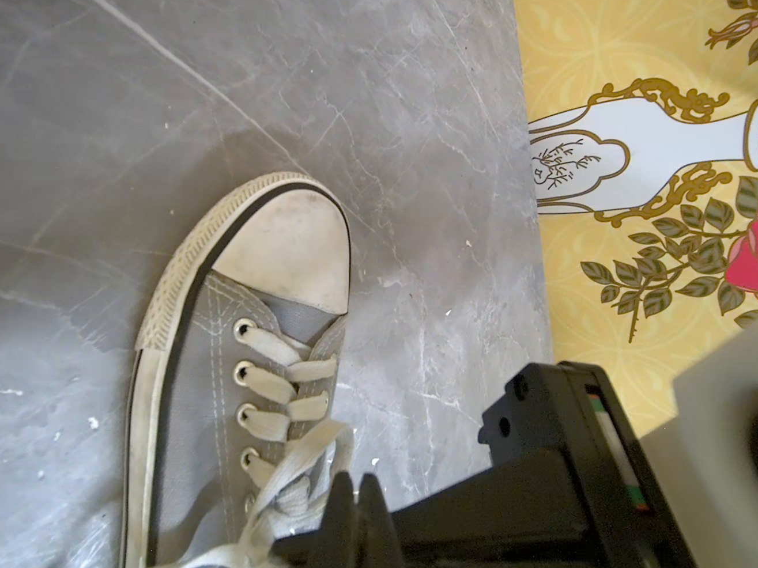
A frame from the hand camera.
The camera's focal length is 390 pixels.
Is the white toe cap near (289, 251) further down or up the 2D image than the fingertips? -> Up.
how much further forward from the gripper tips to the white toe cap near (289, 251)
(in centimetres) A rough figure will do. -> 8
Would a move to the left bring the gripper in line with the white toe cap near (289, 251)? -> Yes.
